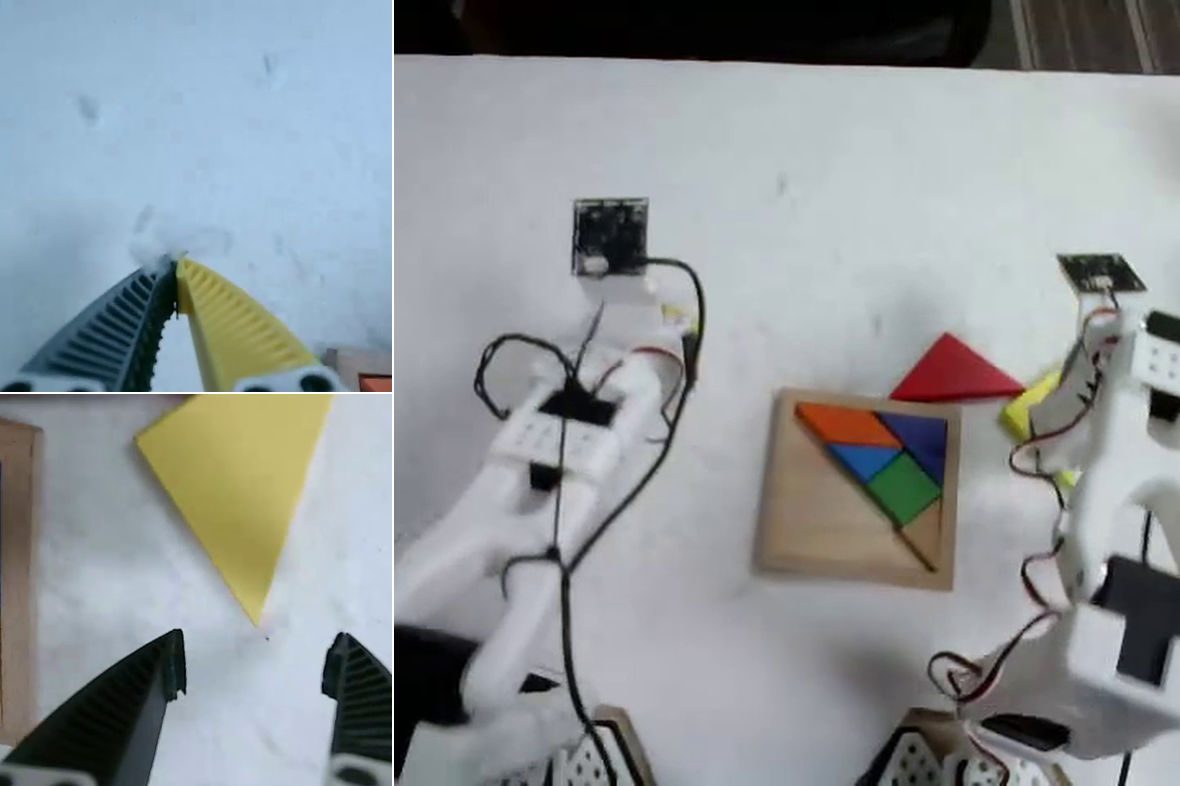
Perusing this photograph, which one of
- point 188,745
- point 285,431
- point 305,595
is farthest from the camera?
point 188,745

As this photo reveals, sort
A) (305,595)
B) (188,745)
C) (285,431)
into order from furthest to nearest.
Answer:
(188,745) > (305,595) > (285,431)

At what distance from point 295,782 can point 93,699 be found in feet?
0.412

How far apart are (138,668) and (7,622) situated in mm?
65

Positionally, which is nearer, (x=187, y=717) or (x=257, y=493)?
(x=257, y=493)

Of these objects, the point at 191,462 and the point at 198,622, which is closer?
the point at 191,462

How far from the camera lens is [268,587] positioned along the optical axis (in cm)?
14.2

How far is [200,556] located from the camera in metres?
0.143

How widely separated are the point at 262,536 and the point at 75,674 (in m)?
0.089

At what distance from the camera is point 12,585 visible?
14.6 centimetres

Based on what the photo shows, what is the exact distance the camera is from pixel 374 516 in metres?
0.133

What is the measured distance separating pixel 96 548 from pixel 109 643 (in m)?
0.037

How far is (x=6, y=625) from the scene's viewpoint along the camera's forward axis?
151 millimetres

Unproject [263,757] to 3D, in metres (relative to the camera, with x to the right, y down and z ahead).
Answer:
(0.028, 0.070, 0.182)

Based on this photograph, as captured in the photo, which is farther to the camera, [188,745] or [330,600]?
[188,745]

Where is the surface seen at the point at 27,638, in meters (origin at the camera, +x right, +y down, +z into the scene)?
(-0.060, 0.018, 0.158)

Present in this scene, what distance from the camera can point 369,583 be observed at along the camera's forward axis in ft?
0.470

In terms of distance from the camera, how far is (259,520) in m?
0.131

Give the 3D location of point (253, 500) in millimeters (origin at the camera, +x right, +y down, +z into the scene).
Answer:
(17, -27, 128)

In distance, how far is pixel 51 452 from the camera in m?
0.130

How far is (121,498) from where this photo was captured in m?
0.135

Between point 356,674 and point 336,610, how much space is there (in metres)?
0.045
